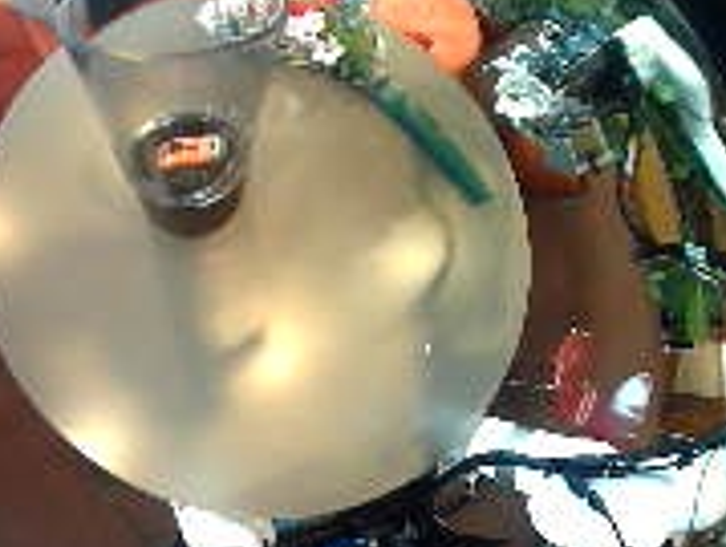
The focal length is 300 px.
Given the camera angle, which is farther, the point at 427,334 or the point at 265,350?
the point at 427,334

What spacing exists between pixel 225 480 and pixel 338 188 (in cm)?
40.6

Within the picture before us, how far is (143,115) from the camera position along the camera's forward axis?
128 millimetres

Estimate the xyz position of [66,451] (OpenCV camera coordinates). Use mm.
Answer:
(-919, 567, 542)

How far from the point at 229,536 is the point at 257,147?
19.47 inches

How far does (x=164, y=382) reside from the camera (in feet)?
0.877

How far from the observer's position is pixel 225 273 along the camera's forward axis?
1.070ft

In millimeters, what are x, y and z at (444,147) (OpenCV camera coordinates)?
(137, -200, 498)

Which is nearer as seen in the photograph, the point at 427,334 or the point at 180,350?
the point at 180,350

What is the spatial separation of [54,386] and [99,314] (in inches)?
4.14

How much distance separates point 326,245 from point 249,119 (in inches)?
8.61

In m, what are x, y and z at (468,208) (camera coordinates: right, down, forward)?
(0.180, -0.110, 0.534)

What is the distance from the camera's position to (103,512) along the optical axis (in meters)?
0.566

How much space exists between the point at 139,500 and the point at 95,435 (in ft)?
2.873

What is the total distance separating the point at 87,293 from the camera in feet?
0.792

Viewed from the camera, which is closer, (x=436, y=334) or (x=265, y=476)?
(x=265, y=476)

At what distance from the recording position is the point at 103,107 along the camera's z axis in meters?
0.122

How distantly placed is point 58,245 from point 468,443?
2.148ft

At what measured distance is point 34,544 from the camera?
1.145 feet

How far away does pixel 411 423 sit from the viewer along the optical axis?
1.327 ft

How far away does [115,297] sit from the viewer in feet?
0.846
